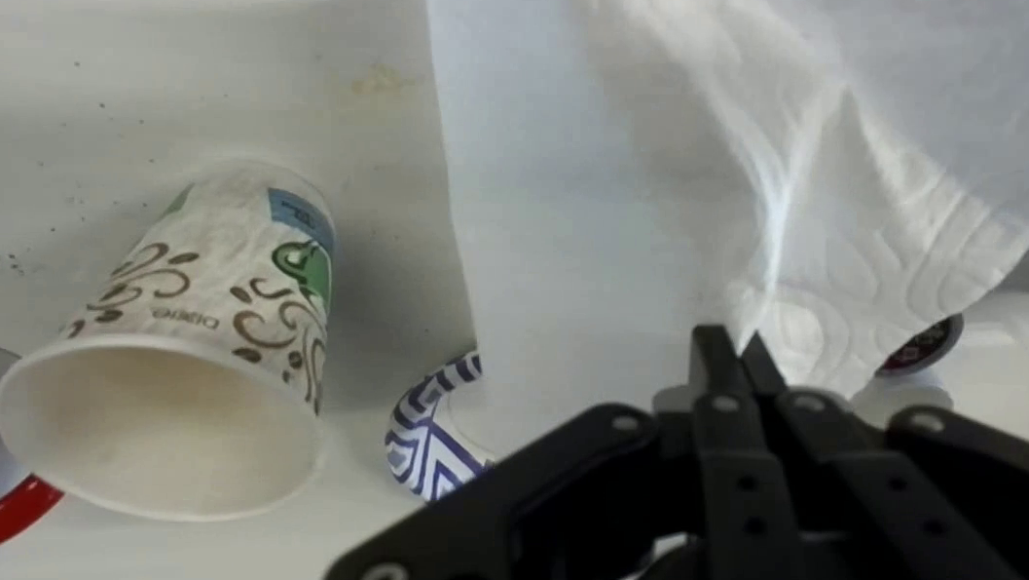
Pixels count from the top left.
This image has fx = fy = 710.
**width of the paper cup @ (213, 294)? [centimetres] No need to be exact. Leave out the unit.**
9

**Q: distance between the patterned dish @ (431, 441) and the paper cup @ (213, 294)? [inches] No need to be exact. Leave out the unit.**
7

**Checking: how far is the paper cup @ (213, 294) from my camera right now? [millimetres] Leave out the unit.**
215

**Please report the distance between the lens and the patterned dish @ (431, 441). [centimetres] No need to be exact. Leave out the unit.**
38

